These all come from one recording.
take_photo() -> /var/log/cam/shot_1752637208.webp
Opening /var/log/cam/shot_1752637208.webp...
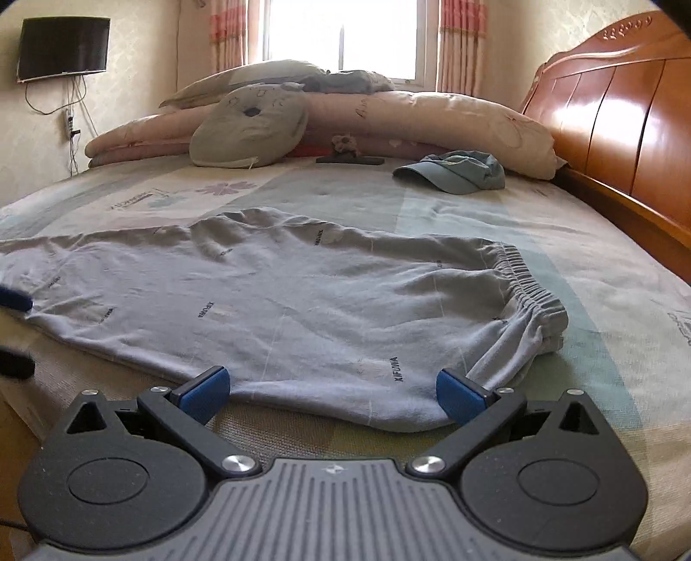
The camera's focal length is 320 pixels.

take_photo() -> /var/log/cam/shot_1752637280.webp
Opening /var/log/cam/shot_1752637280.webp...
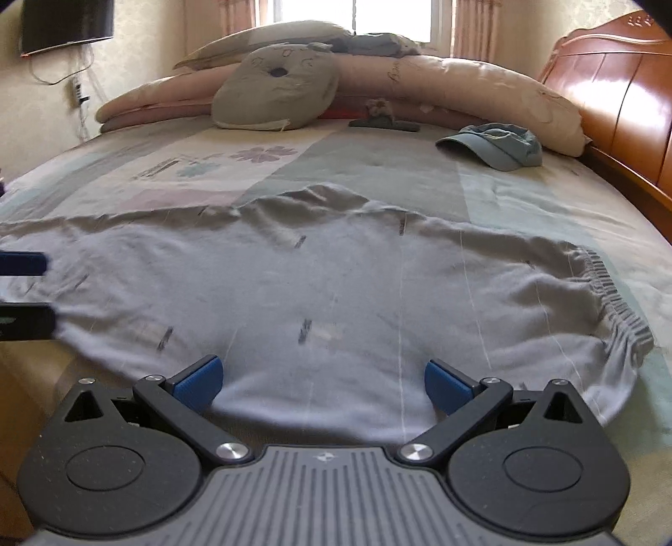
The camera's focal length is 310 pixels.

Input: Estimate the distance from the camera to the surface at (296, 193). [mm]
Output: 273 mm
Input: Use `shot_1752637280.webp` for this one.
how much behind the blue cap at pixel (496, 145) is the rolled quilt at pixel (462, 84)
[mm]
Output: 170 mm
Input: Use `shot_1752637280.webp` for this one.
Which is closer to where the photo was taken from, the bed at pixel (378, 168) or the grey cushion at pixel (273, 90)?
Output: the bed
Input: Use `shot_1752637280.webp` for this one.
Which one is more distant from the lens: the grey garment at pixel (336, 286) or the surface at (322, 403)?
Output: the grey garment at pixel (336, 286)
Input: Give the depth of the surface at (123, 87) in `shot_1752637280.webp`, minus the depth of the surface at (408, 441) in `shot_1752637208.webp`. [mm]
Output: 1388 mm
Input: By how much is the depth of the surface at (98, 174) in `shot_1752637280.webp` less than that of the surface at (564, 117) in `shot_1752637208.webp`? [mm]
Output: 328 mm
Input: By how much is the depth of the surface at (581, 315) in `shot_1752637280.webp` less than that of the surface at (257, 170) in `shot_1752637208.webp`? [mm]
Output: 499 mm
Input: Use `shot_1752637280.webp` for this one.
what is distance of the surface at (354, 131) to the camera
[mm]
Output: 600 mm
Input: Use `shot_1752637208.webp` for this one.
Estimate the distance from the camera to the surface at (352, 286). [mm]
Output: 230 mm
